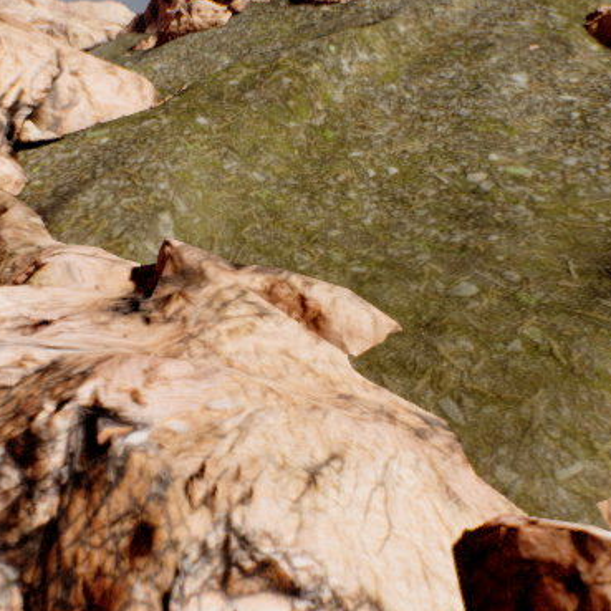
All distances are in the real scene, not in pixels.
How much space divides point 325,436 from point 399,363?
31.8ft

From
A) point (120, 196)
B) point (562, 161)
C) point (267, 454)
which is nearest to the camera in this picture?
point (267, 454)

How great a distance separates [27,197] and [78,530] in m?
28.5

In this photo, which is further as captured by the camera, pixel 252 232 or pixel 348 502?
pixel 252 232

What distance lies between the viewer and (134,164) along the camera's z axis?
32.9 m

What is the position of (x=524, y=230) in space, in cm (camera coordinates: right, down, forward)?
(1166, -411, 2844)

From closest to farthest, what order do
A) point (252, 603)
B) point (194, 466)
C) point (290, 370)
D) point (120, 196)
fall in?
1. point (252, 603)
2. point (194, 466)
3. point (290, 370)
4. point (120, 196)

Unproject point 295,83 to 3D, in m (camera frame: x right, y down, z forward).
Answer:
(-0.89, -19.02, 43.57)

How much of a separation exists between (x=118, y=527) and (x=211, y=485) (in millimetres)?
1779

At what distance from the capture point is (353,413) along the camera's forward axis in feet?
48.6

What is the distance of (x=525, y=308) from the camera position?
22664 millimetres

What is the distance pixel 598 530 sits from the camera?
1009cm

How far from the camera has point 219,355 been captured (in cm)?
1736

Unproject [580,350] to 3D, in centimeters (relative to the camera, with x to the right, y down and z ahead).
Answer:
(1007, 154, 2000)

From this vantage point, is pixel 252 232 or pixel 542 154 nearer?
pixel 252 232

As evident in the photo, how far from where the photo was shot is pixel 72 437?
1076 cm

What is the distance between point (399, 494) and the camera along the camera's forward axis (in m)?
11.6

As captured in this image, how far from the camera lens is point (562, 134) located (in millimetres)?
38125

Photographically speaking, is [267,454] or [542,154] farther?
[542,154]

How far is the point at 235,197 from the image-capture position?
32.7 meters

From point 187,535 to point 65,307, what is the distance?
50.4 feet

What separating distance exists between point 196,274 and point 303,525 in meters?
14.9

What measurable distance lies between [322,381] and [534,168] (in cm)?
2498
